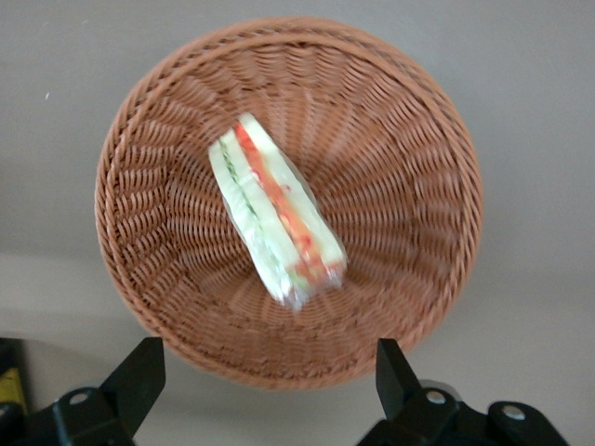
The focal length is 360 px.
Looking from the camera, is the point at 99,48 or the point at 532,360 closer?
the point at 99,48

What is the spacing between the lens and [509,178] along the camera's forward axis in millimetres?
311

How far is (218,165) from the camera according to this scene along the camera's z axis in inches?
10.65

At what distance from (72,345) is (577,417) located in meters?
0.540

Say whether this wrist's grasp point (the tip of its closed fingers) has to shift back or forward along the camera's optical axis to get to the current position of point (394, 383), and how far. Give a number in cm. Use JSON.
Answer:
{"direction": "back", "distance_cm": 4.6}

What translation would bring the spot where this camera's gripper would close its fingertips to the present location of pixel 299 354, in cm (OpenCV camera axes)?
(1.2, 6.4, 16.7)

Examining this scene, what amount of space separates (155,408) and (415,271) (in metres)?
0.319

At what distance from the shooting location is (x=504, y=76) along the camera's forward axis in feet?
0.940

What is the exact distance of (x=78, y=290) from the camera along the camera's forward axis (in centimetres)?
35.6

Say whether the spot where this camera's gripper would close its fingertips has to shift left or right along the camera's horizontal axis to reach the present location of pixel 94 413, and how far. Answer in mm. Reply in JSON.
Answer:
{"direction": "left", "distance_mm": 44}

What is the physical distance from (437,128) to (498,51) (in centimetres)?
9.4

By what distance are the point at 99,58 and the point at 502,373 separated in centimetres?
47.8

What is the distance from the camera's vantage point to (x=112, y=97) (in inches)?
11.80

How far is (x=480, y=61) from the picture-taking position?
284 millimetres

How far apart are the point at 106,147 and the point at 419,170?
23.7 centimetres

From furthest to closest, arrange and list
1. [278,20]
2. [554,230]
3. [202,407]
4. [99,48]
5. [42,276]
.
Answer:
[202,407] → [42,276] → [554,230] → [99,48] → [278,20]

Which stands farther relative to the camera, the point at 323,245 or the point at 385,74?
the point at 385,74

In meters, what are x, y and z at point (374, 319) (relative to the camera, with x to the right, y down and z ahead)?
(0.067, 0.083, 0.327)

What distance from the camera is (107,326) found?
367 millimetres

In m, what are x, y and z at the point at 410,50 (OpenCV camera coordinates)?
(0.087, -0.140, 0.283)

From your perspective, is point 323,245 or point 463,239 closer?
point 323,245

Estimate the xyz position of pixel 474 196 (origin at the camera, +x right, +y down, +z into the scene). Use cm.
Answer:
(12.8, -2.3, 26.3)

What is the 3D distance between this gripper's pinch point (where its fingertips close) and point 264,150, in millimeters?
139

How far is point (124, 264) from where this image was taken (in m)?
0.286

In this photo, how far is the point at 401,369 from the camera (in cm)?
12.0

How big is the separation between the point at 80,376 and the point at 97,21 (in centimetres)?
34.9

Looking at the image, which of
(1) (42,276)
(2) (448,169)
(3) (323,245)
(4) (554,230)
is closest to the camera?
(3) (323,245)
